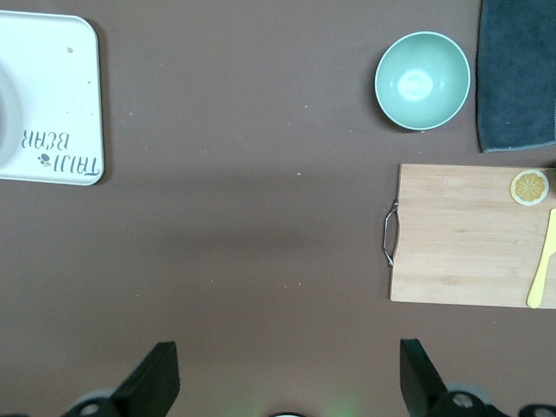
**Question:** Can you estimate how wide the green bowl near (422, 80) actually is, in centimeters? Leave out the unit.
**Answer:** 13.3

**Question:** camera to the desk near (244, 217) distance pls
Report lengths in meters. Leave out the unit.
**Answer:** 0.643

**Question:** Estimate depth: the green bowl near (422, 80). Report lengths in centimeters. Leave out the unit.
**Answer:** 57.3

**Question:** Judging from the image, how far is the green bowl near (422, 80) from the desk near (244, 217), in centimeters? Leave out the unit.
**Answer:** 35.9

